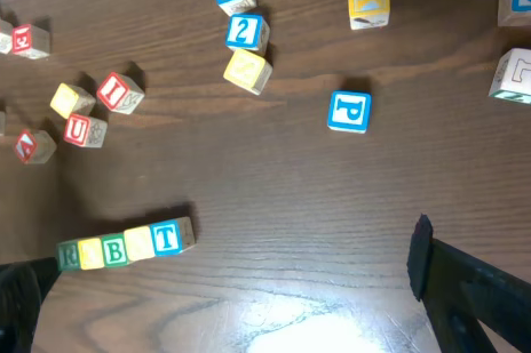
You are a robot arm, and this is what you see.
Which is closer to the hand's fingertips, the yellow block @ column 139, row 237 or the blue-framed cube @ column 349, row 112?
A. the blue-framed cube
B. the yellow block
A.
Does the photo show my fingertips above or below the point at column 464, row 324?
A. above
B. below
A.
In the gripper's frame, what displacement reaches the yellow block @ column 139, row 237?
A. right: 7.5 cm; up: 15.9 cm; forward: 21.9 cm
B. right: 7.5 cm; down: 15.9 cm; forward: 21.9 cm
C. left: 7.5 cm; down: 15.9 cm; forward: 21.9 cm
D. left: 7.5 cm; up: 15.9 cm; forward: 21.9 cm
C.
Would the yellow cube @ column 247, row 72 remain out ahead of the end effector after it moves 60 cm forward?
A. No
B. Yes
A.
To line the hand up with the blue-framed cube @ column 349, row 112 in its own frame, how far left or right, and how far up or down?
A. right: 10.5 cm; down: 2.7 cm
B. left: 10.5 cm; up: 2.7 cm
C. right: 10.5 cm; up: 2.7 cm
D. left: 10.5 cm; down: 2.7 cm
A.
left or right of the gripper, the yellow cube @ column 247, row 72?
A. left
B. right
B.
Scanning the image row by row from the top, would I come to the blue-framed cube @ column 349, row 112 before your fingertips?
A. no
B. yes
B.
